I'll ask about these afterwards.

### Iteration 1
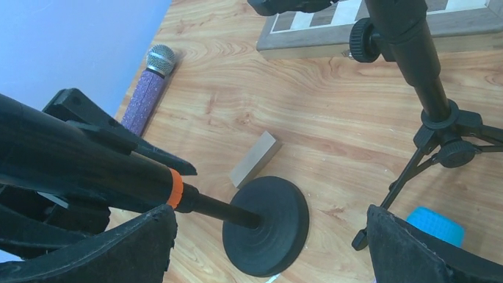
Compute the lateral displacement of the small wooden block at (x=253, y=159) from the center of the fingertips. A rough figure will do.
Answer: Roughly 27 mm left.
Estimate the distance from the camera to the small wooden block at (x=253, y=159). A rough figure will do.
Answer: Maybe 379 mm.

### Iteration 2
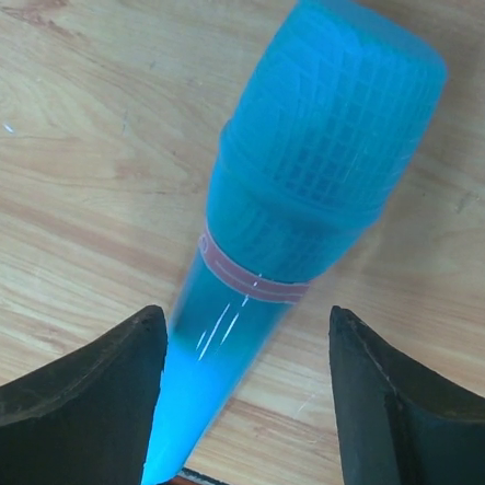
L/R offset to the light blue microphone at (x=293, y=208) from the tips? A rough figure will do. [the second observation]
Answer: 14 mm right, more or less.
